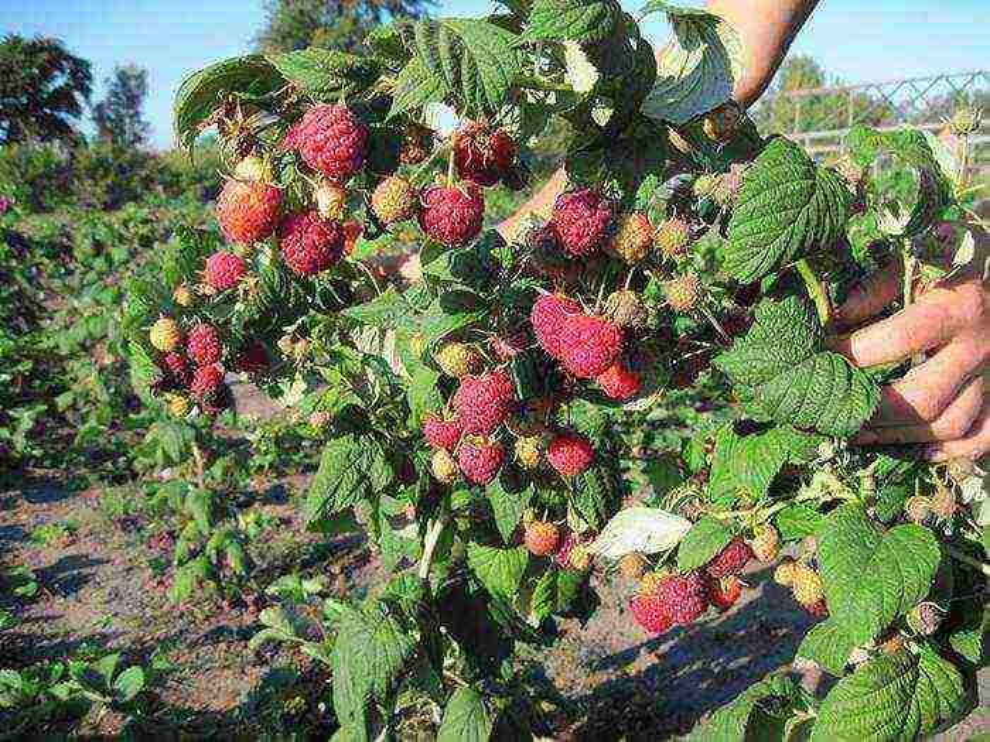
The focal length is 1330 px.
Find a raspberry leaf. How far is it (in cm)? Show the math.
Pixel: (796, 372)
Opposite edges: (744, 335), (864, 421)
Size in pixels = sqrt((864 - 744)^2 + (421 - 335)^2) = 148 px
Physical size: about 5.6 cm
Distance from the camera = focal length * physical size / size in pixels = 1330 * 5.6 / 148 = 50.3 cm
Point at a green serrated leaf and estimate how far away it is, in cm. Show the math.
Pixel: (784, 212)
Opposite edges: (736, 277), (818, 166)
Size in pixels = sqrt((818 - 736)^2 + (277 - 166)^2) = 138 px
Physical size: about 4.8 cm
Distance from the camera = focal length * physical size / size in pixels = 1330 * 4.8 / 138 = 46.3 cm
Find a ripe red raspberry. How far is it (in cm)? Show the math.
Pixel: (330, 142)
Opposite edges: (297, 123), (364, 161)
Size in pixels = sqrt((364 - 297)^2 + (161 - 123)^2) = 77 px
Physical size: about 2.6 cm
Distance from the camera = focal length * physical size / size in pixels = 1330 * 2.6 / 77 = 44.9 cm
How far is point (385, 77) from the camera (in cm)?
47.0
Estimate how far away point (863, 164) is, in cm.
49.2
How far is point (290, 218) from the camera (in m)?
0.483
